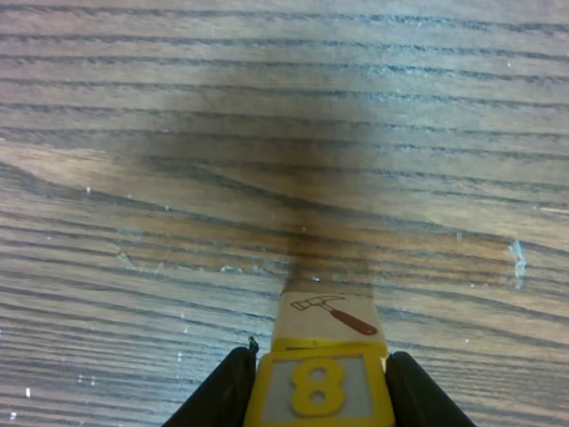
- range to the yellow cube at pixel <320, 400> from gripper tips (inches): 0.7
